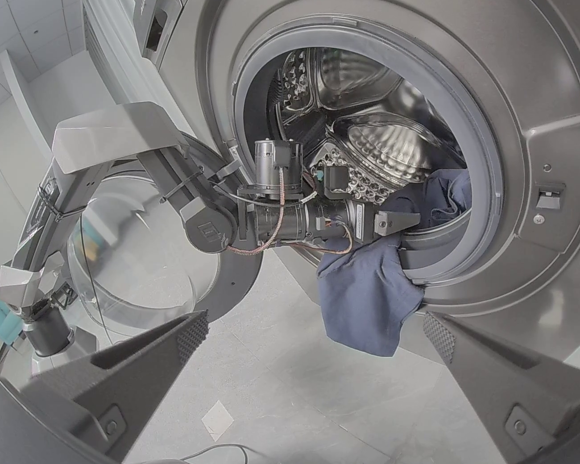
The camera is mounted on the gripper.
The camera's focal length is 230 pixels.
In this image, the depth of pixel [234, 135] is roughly 12in.
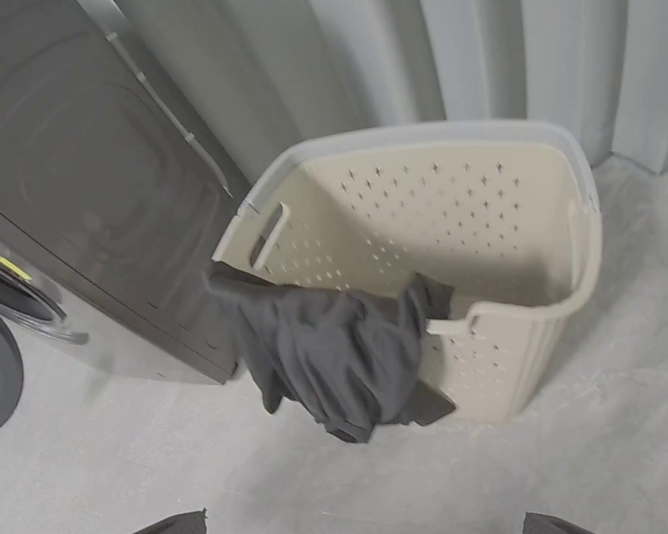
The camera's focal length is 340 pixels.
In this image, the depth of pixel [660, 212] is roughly 22in.
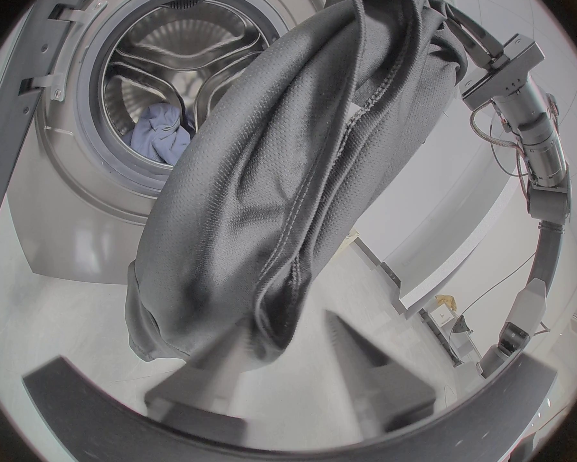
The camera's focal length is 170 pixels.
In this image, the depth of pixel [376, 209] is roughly 83in.
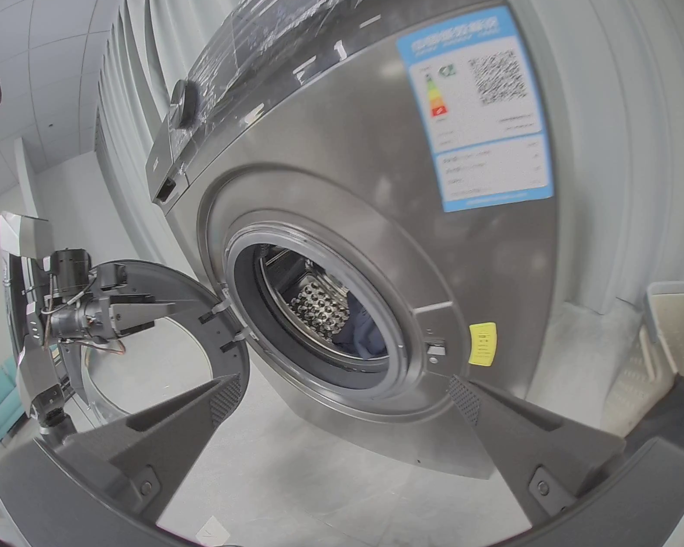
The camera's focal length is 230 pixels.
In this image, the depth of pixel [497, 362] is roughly 7in.
